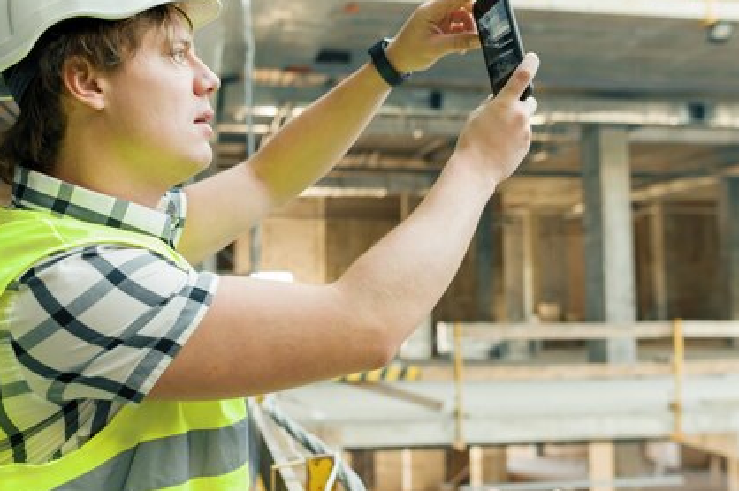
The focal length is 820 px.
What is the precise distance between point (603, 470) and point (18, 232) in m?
13.6

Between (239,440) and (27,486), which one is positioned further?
(239,440)

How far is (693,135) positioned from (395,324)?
15612mm

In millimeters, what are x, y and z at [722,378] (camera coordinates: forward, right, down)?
(11941, 5086, 1918)

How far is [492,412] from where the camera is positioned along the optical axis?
914 cm

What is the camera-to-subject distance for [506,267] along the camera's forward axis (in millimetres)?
25019

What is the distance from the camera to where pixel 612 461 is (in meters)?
13.5

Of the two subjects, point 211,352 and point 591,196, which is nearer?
point 211,352

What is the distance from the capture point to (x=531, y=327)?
33.7 ft

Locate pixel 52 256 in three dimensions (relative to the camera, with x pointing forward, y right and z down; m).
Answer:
(1.12, -0.43, 0.02)

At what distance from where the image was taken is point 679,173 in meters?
22.6

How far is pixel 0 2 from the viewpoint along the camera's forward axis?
135 cm

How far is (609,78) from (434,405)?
621cm

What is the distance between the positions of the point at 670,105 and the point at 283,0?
290 inches

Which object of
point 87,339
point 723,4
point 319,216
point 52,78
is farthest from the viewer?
point 319,216

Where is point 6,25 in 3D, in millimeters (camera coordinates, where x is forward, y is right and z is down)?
(1343, -598, -362)

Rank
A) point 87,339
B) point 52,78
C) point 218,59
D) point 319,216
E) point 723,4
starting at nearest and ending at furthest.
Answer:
1. point 87,339
2. point 52,78
3. point 218,59
4. point 723,4
5. point 319,216

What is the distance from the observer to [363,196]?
893 inches

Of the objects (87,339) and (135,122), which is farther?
(135,122)

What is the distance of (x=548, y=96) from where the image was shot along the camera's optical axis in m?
13.2

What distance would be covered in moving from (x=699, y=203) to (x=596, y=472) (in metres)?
19.3

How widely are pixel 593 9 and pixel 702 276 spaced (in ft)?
77.4

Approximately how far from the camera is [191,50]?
143 centimetres
